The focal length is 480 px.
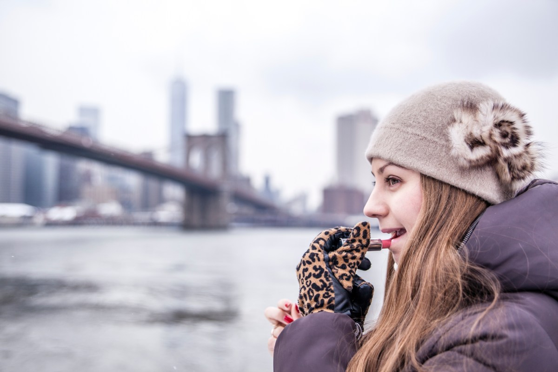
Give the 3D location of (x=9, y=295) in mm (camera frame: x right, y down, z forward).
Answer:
(-3296, 1348, 5887)

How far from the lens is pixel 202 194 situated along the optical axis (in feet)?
89.1

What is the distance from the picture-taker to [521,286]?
1.80ft

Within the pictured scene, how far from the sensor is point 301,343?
66 cm

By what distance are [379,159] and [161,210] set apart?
5408 cm

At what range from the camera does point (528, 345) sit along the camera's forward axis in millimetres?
512

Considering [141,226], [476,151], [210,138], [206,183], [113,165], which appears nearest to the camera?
[476,151]

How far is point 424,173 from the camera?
0.67m

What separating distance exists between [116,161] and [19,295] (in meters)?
13.5

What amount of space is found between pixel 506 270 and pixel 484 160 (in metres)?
0.16

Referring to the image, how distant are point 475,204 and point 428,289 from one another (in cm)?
13

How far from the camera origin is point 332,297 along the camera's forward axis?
2.24 feet

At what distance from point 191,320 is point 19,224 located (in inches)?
1671

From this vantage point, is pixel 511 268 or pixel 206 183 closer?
pixel 511 268

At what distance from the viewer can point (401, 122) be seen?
724mm

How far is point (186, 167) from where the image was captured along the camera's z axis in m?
29.7

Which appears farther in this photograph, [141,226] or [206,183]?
[141,226]

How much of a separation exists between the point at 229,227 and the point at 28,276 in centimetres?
2763

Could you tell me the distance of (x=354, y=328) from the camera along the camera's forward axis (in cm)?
68

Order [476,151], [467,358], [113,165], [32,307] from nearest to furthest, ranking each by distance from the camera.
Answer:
[467,358], [476,151], [32,307], [113,165]

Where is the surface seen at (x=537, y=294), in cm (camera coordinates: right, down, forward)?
(29, 12, 55)

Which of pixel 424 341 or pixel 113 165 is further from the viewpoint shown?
pixel 113 165

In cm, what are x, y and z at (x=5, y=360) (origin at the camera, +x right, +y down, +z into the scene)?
(-189, 120, 332)
